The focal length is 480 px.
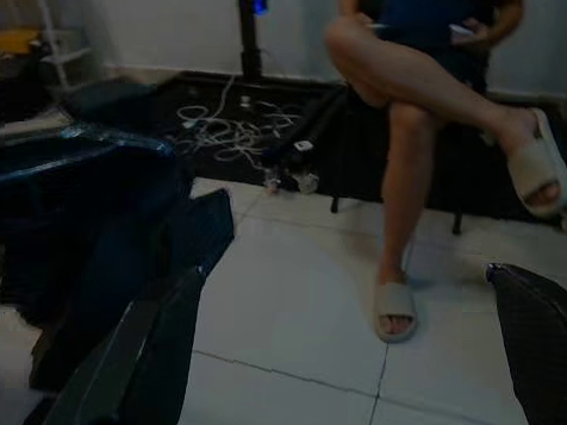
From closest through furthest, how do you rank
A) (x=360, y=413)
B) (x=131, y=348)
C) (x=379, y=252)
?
1. (x=131, y=348)
2. (x=360, y=413)
3. (x=379, y=252)

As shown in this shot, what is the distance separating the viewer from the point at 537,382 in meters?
0.085

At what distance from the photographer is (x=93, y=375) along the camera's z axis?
0.242 feet

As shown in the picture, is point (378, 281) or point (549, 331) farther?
point (378, 281)

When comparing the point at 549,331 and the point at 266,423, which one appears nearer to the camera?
the point at 549,331

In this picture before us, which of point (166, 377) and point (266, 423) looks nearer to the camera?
point (166, 377)

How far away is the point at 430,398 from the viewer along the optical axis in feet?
3.091

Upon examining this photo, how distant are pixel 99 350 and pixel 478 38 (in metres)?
1.274

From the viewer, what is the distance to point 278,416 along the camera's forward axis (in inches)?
37.02

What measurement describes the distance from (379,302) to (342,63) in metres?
0.545

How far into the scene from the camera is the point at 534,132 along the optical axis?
0.917 m

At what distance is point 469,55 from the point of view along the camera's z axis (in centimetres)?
116.3

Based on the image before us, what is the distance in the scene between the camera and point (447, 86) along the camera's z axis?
3.167ft

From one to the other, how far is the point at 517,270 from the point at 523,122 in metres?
0.952

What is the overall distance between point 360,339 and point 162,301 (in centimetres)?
104.2

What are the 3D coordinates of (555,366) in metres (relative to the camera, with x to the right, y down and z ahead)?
(0.046, 0.026, 0.080)

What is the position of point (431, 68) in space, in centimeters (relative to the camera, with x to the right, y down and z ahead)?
(30.3, -29.6, 97.6)

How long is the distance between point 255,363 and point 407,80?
2.219 feet

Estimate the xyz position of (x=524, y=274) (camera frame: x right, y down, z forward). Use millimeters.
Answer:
(48, 12, 94)

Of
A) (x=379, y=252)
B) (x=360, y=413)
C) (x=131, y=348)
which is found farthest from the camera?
(x=379, y=252)

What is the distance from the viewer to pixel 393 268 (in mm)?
1143

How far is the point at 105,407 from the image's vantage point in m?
0.068

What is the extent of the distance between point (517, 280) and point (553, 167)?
0.899 m
